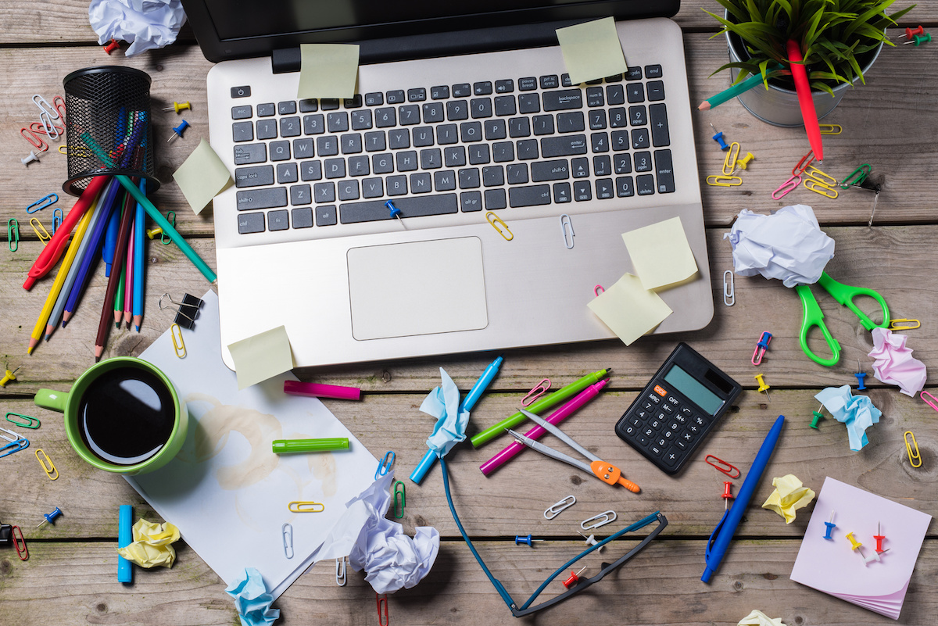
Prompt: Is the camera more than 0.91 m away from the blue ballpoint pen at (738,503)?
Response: no

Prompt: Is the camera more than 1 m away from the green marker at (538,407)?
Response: no

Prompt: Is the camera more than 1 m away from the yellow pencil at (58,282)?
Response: no

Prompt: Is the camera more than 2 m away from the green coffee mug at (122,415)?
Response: no

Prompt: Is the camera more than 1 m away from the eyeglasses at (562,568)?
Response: no

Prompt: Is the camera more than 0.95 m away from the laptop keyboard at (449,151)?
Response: no

